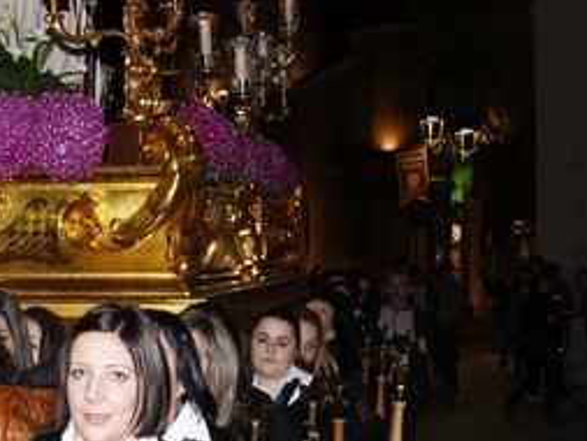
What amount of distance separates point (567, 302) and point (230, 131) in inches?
337

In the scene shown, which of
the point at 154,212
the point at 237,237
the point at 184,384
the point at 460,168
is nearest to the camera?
the point at 184,384

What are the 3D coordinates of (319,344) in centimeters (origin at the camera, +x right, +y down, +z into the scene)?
(13, 66, 622)

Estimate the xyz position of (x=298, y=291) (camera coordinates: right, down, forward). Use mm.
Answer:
(25, 494, 8180)

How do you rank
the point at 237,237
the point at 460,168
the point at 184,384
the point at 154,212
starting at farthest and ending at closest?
the point at 460,168 > the point at 237,237 > the point at 154,212 > the point at 184,384

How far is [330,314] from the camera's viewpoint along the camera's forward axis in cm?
779

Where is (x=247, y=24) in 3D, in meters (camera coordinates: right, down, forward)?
(-0.35, -1.46, 8.54)

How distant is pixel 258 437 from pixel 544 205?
15344 millimetres

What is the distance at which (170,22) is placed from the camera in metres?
6.70

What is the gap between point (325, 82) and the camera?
128 feet

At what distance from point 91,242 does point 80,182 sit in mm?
354

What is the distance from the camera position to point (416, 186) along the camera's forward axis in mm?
36701

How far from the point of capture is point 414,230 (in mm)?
37026

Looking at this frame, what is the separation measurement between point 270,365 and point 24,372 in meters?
1.54

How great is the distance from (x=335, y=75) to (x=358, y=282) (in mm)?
25613

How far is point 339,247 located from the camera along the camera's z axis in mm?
38524

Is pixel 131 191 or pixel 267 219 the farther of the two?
pixel 267 219

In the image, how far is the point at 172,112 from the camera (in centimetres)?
678

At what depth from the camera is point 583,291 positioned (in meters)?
15.9

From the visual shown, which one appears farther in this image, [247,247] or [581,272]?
[581,272]

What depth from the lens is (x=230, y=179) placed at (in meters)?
7.40

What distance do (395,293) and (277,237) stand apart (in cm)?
454

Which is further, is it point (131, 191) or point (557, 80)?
point (557, 80)
